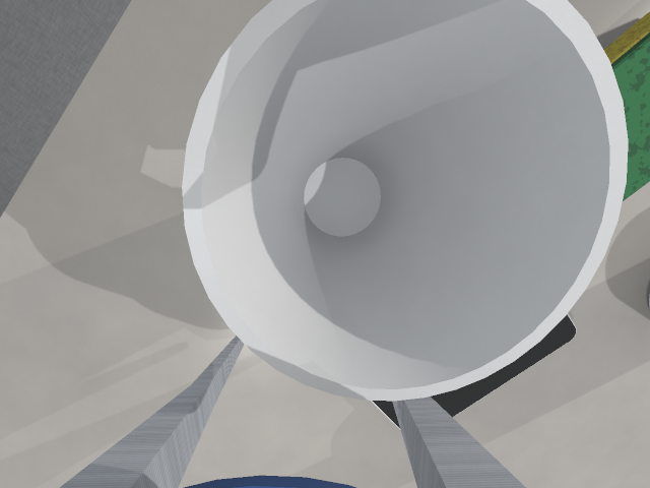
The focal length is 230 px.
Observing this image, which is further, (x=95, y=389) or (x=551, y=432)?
(x=551, y=432)

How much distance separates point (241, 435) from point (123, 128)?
9.15 inches

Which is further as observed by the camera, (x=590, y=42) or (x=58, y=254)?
(x=58, y=254)

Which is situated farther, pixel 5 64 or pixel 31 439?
pixel 5 64

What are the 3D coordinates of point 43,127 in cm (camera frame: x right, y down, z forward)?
(-113.1, -46.7, 90.9)

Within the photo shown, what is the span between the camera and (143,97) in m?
0.125

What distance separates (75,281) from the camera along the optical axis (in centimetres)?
14.8

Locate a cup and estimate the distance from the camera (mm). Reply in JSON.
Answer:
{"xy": [408, 188], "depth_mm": 104}

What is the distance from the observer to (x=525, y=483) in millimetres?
210

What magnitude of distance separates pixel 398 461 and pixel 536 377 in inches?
5.28

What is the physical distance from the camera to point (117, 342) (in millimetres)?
160

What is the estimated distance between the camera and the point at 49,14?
82.5cm

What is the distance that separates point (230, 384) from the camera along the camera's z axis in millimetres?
172

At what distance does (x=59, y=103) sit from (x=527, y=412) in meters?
1.565

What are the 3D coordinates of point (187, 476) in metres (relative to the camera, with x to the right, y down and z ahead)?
(-0.117, 0.197, 0.192)

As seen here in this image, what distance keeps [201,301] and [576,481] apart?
0.372 metres

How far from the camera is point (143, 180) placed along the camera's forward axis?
0.135 metres

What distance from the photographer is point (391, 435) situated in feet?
0.623
